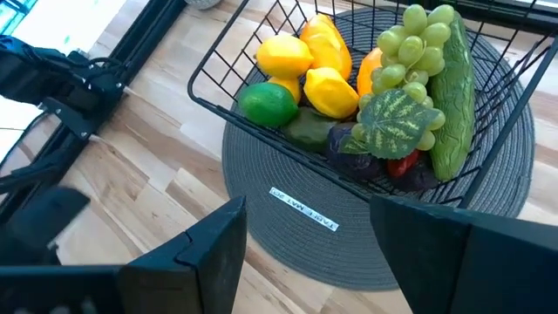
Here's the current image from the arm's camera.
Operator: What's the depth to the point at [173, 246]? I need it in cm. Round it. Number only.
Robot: 7
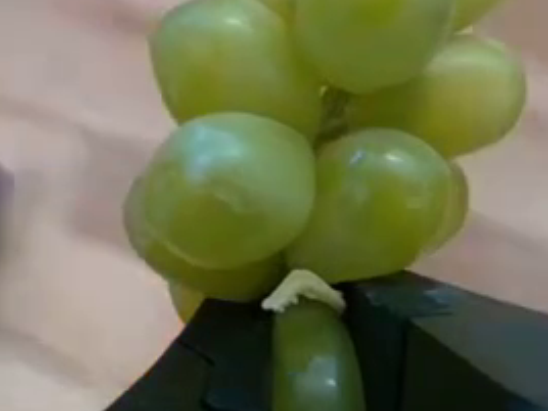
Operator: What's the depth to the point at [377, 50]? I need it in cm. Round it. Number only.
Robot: 9
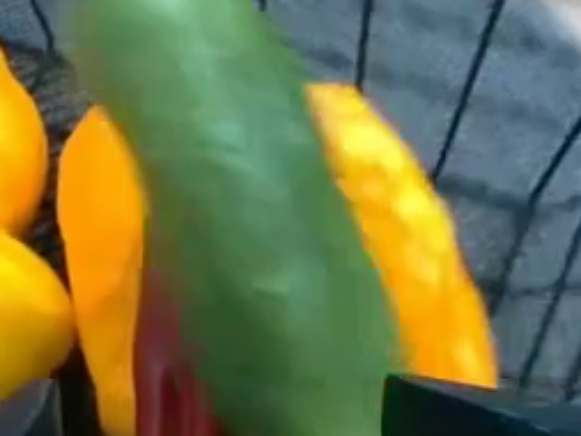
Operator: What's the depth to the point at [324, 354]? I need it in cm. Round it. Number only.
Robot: 14
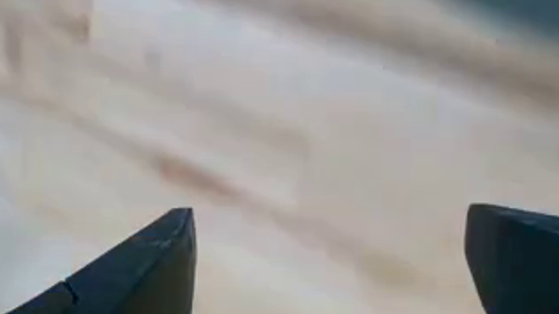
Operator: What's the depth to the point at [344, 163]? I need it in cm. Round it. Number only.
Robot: 27
